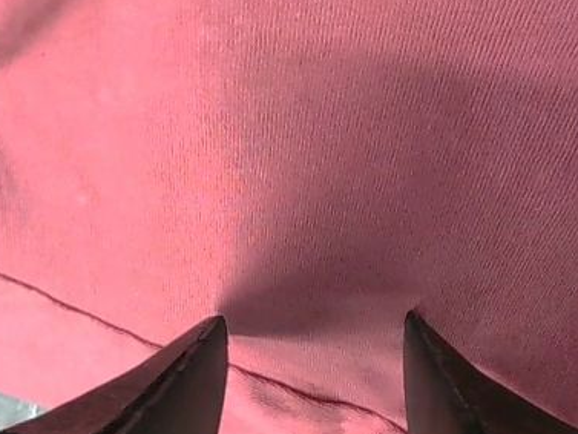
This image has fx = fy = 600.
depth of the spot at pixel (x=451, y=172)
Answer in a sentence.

The camera depth at the spot at pixel (x=451, y=172) is 0.112 m.

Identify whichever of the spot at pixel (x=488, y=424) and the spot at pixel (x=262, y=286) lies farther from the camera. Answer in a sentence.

When the spot at pixel (x=488, y=424) and the spot at pixel (x=262, y=286) are compared by camera distance, the farther is the spot at pixel (x=262, y=286).

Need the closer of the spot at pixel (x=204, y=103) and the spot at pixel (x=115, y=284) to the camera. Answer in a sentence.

Of the spot at pixel (x=204, y=103) and the spot at pixel (x=115, y=284), the lower depth value goes to the spot at pixel (x=204, y=103).

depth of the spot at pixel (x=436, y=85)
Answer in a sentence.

Judging by eye, the spot at pixel (x=436, y=85) is 0.103 m from the camera.

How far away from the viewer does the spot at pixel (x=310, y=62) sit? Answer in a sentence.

In camera coordinates, the spot at pixel (x=310, y=62) has a depth of 0.107 m.

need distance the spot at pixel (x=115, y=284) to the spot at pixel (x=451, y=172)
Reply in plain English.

Straight-line distance, the spot at pixel (x=115, y=284) to the spot at pixel (x=451, y=172): 0.088 m.

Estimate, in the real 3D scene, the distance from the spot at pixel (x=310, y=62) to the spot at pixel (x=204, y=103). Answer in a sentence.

The distance of the spot at pixel (x=310, y=62) from the spot at pixel (x=204, y=103) is about 0.022 m.

